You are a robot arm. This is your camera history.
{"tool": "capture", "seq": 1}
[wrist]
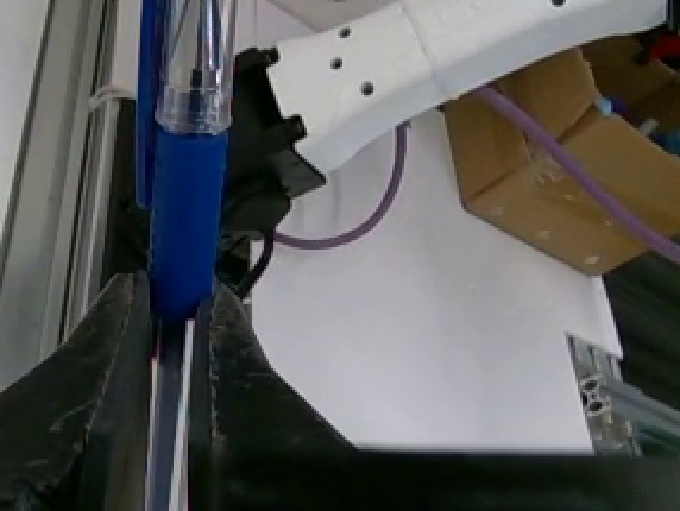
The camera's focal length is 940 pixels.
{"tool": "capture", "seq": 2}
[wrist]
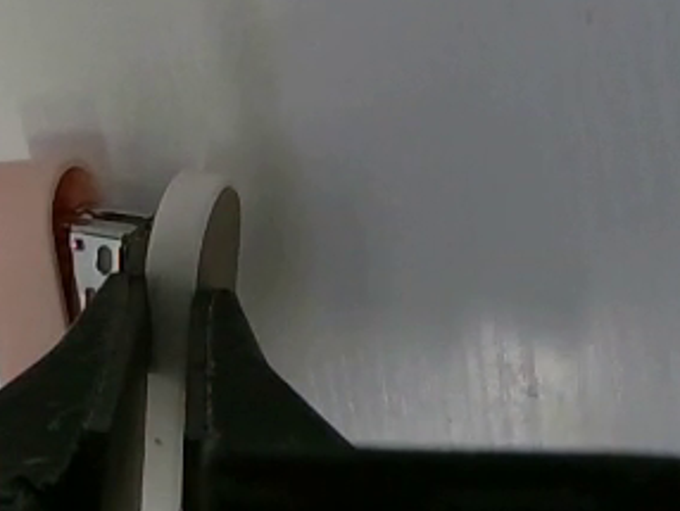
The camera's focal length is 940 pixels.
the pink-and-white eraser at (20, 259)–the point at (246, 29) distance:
5 centimetres.
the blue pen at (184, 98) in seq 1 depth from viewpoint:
13 centimetres.
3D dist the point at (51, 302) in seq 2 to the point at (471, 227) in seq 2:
7 centimetres.
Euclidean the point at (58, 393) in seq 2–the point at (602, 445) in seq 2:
10 centimetres.
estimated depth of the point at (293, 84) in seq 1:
49 centimetres.
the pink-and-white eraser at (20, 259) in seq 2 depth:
15 centimetres.
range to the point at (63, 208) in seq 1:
56 centimetres.
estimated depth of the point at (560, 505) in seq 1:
3 centimetres.
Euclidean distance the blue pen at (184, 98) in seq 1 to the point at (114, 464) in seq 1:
6 centimetres.
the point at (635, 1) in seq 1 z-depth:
45 centimetres.
